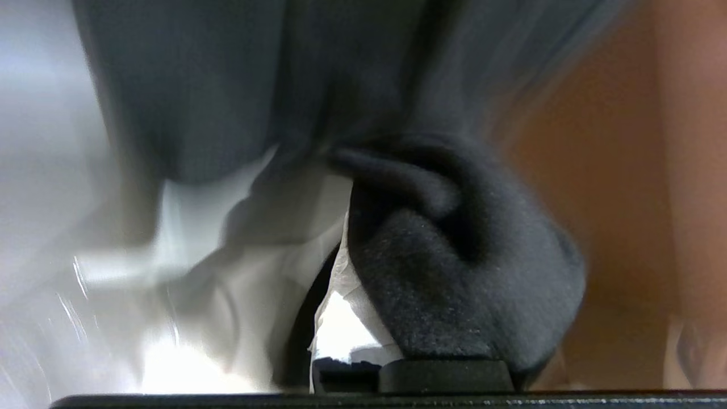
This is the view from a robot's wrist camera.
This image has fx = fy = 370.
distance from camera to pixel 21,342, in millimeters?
251
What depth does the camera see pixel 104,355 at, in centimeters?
26.8
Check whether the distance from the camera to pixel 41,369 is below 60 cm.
Yep
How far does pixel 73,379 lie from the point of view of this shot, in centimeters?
25.9
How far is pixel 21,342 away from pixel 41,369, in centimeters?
2.3
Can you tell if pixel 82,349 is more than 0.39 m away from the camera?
Nope
